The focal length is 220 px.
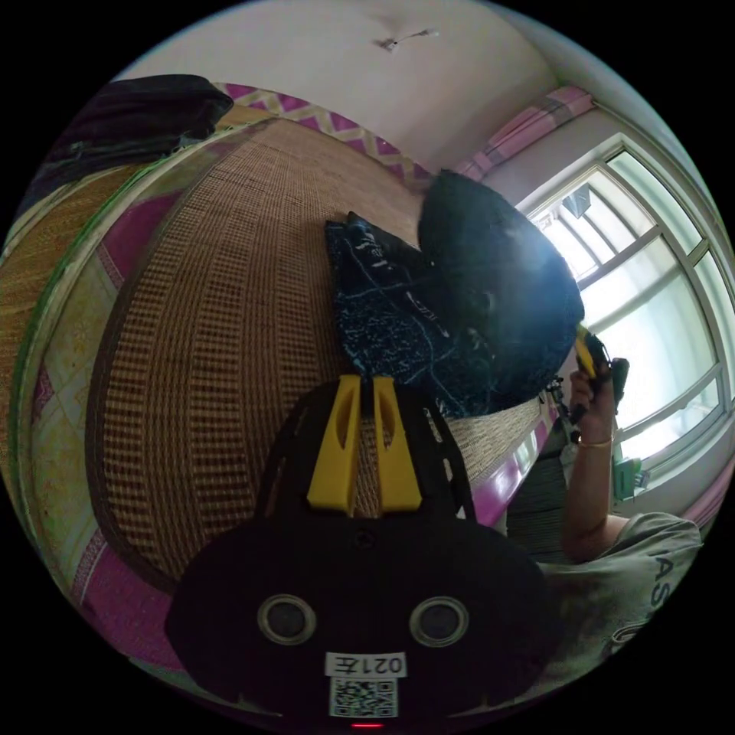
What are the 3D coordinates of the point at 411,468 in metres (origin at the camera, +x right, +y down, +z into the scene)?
(0.014, 0.033, 0.072)

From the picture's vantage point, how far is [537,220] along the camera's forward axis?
1.083m

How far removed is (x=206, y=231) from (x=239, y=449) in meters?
0.219

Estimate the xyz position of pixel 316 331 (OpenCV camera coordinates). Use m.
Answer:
(-0.052, -0.042, 0.199)

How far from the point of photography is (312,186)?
1.101 feet

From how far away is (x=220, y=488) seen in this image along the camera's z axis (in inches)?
3.95

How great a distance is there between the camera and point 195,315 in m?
0.129

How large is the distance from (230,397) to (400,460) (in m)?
0.120

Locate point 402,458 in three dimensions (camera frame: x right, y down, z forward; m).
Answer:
(0.011, 0.030, 0.075)

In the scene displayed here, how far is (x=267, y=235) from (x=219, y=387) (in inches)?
7.58

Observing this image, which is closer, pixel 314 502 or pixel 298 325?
pixel 314 502

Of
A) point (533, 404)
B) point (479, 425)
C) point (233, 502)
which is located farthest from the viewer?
point (533, 404)

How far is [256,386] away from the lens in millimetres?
143

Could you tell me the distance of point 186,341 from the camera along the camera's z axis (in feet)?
0.392

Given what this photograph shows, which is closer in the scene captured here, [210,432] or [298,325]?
[210,432]

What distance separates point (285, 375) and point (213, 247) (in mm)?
154

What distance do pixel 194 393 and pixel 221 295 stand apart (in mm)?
87

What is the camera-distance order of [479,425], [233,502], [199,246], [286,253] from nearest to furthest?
[233,502]
[199,246]
[286,253]
[479,425]

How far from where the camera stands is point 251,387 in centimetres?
14.1

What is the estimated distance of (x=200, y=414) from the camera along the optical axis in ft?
0.364

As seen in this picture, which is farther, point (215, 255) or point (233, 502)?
point (215, 255)

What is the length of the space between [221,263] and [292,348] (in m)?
0.111

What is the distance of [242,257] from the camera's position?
0.576ft
